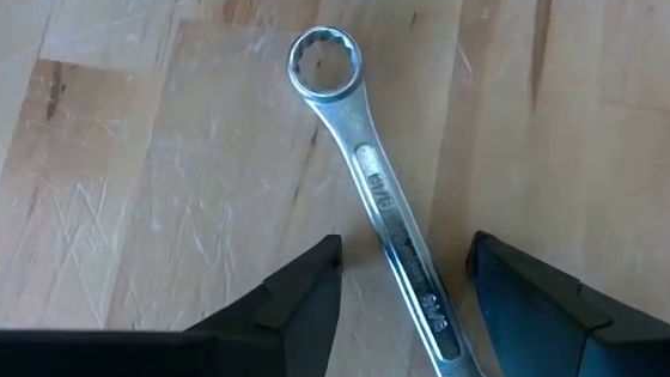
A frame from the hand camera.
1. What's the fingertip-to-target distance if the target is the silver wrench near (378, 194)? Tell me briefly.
1.9cm.
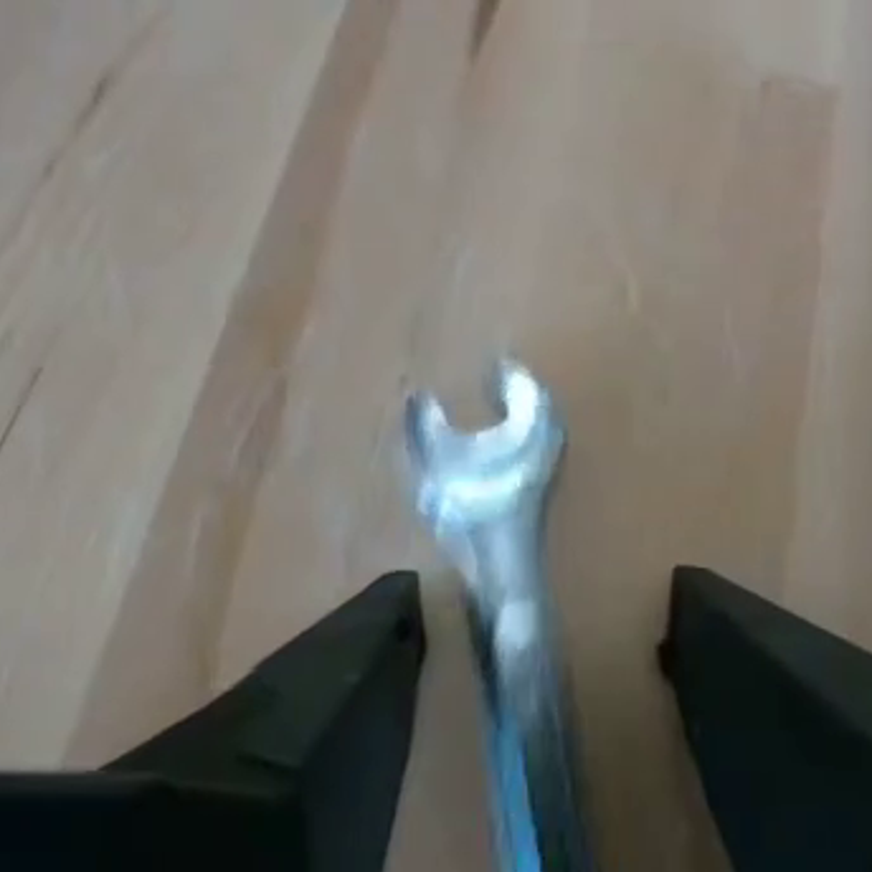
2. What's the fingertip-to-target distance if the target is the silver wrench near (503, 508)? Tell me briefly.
2.2cm.
